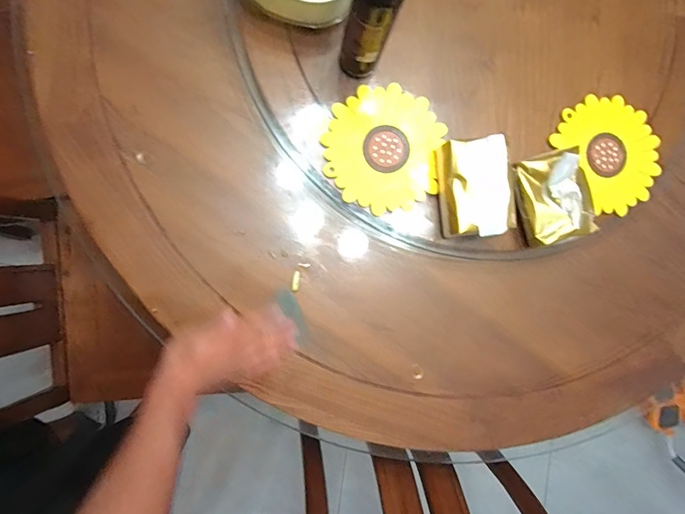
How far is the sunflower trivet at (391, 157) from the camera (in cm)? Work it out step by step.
Endpoints: (380, 86), (380, 216)
Real size ≈ 19.4 cm
Apparent size = 216 − 86 = 130 px
Focal length ≈ 370 px
Depth = focal length × real size / apparent size = 370 × 19.4 / 130 = 55.2 cm
